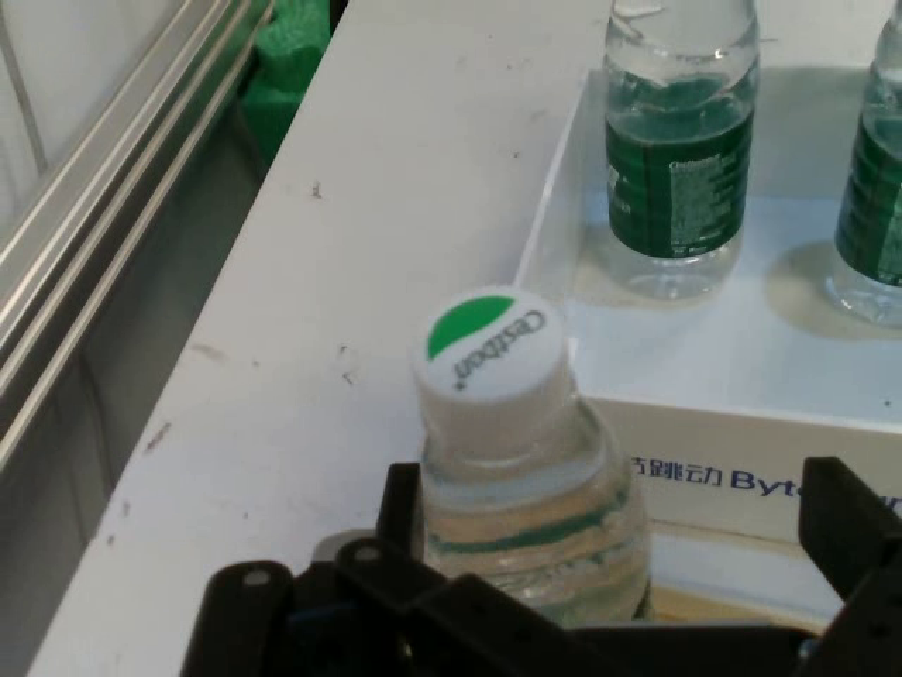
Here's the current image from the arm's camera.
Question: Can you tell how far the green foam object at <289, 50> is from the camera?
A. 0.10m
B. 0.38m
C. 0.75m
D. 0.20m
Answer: C. 0.75m

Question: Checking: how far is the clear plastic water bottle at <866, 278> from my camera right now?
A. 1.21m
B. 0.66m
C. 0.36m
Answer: C. 0.36m

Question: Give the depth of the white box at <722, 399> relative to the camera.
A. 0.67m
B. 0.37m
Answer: B. 0.37m

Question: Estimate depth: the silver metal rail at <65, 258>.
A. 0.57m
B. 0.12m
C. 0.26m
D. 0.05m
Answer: A. 0.57m

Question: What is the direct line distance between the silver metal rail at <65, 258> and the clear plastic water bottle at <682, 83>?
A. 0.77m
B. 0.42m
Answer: B. 0.42m

